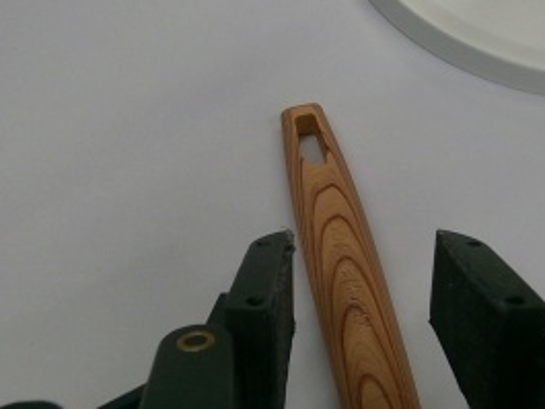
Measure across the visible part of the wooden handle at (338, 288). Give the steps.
Physical span ≈ 2.2 cm
Edges: (313, 295), (383, 276)
Span in pixels = √((383 − 313)² + (295 − 276)²) = 73 px
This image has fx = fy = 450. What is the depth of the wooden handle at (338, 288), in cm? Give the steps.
Distance = focal length × physical span ÷ span in pixels = 450 × 2.2 ÷ 73 = 13.6 cm
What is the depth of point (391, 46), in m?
0.18
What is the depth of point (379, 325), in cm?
12.7
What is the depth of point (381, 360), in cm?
12.3
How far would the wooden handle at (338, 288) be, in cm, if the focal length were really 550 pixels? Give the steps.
Distance = focal length × physical span ÷ span in pixels = 550 × 2.2 ÷ 73 = 16.6 cm
